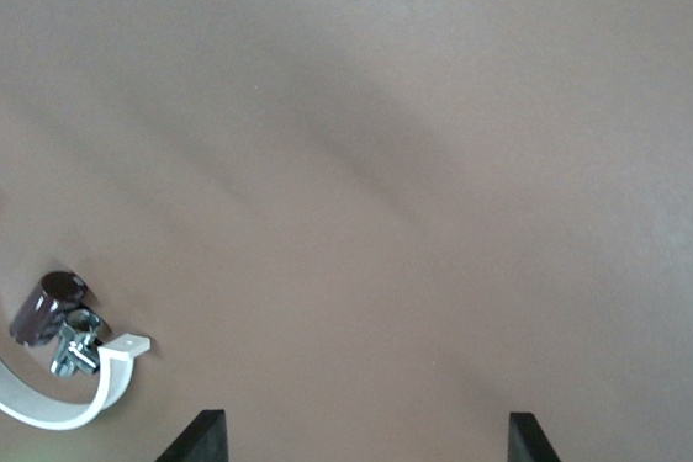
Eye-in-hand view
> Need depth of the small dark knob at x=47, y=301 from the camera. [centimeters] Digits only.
34
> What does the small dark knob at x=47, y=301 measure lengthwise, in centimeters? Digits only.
7
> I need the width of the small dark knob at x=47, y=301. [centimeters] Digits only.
3
